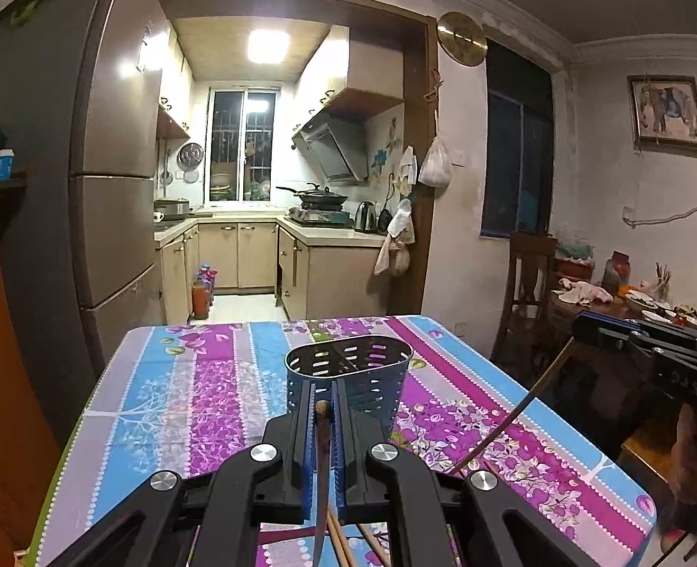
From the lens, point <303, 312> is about 199 cm away.
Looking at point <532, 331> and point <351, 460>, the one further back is point <532, 331>.
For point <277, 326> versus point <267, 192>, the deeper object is point <267, 192>.
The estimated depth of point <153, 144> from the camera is 105 cm.
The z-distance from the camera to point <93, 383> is 70 cm.
